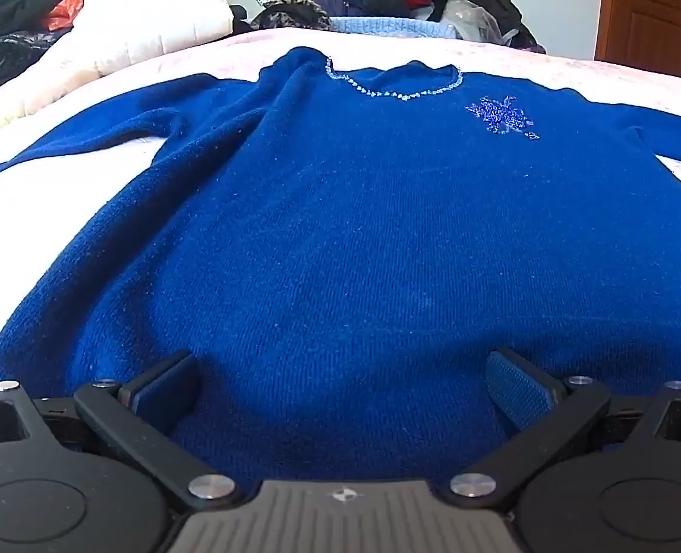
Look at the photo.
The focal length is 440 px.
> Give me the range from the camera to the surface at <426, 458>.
Looks like 0.117 m.
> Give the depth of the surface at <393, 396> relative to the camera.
Roughly 0.135 m from the viewpoint.
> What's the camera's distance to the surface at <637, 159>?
Around 0.287 m.
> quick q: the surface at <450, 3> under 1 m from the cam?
No.
